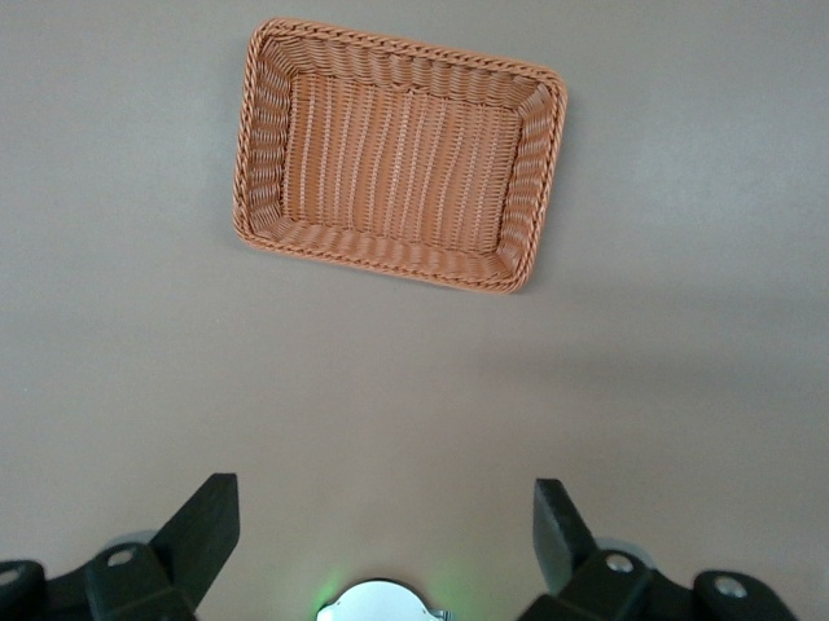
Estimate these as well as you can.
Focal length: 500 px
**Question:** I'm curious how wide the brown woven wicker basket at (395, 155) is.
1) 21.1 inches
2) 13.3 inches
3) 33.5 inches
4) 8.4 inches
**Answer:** 2) 13.3 inches

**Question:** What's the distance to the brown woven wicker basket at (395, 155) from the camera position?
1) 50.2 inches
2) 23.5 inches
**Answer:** 2) 23.5 inches

